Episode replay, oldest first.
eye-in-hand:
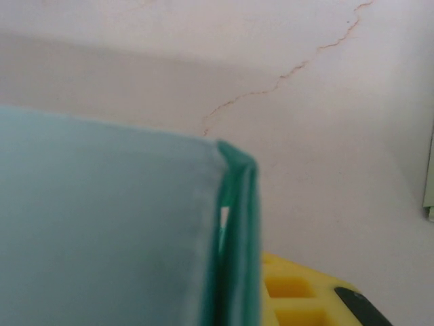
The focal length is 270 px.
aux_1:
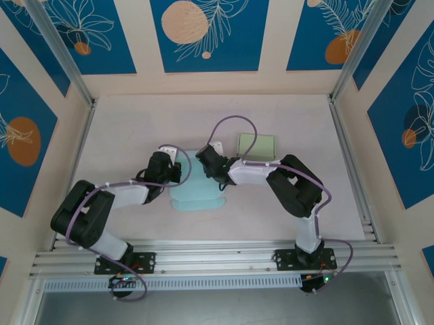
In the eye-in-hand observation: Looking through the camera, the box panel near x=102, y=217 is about 10.9 centimeters away.
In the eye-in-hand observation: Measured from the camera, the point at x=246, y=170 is 12.6 centimeters away.
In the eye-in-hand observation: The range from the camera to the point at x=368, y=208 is 12.3 centimeters.
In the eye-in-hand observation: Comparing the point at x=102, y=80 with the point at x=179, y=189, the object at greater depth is the point at x=102, y=80.
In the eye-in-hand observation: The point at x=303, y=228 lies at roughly 12.0 centimeters from the camera.
